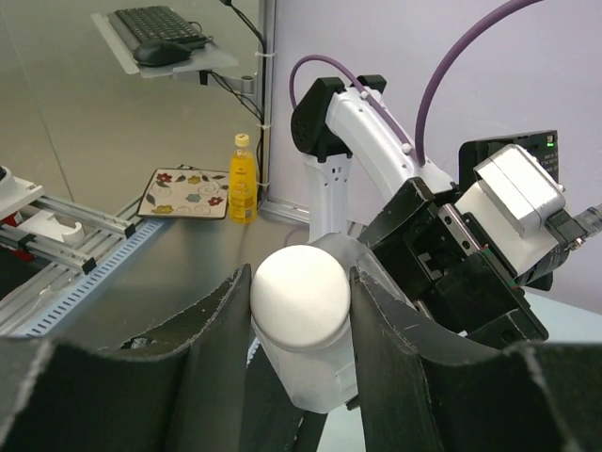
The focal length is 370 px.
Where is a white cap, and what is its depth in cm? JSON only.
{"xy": [299, 287], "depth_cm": 14.6}
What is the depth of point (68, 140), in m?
1.396
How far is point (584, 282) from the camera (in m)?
0.838
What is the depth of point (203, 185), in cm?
100.3
